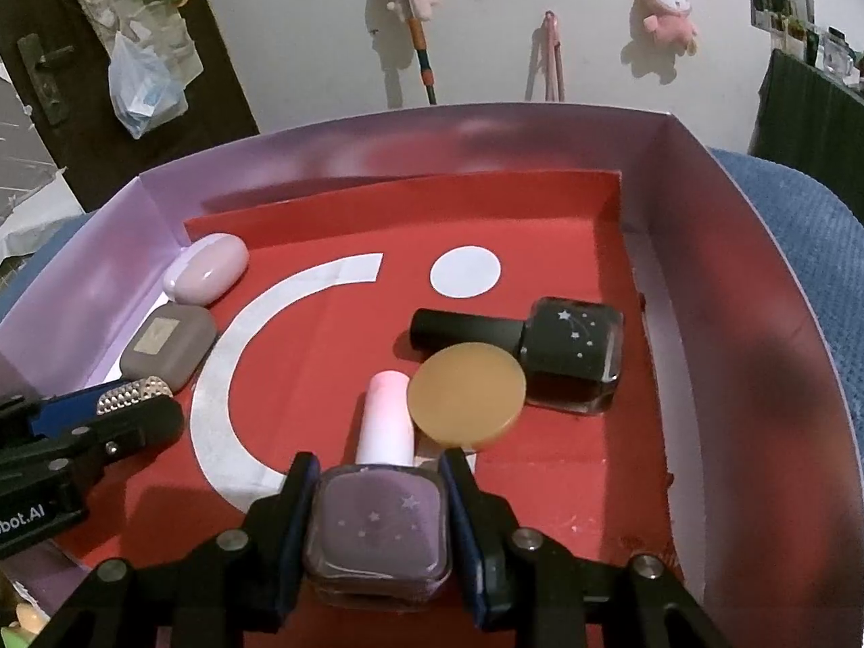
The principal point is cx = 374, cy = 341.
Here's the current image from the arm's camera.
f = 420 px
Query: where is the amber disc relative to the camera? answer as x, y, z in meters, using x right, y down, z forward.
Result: (0.028, 0.012, 0.125)
